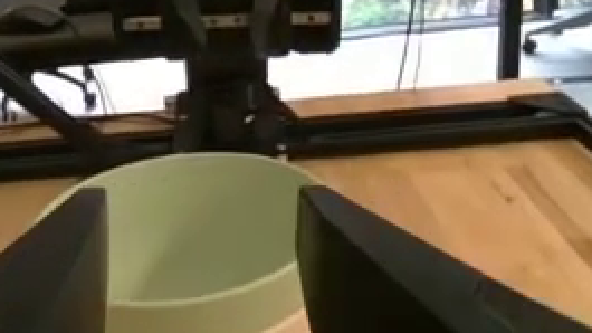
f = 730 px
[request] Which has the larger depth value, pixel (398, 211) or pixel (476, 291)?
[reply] It's pixel (398, 211).
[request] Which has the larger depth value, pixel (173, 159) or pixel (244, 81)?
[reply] It's pixel (244, 81).
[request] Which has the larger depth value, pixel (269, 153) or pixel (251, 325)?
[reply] It's pixel (269, 153).
